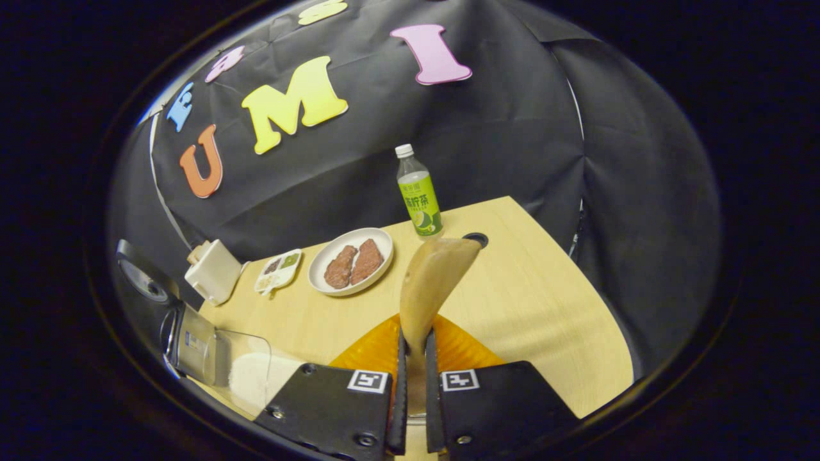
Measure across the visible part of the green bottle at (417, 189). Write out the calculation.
True size ≈ 5.7 cm
Opposite edges: (402, 194), (432, 186)
Size in the image = √((432 - 402)² + (194 - 186)²) = 31 px
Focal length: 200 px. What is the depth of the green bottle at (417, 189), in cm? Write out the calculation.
Distance = focal length · true size / size in the image = 200 · 5.7 / 31 = 36.8 cm
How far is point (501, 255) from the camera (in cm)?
32.2
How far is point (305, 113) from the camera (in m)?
0.460
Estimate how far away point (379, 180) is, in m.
0.599
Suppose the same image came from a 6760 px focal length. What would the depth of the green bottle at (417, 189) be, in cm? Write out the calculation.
Distance = focal length · true size / size in the image = 6760 · 5.7 / 31 = 1243.0 cm
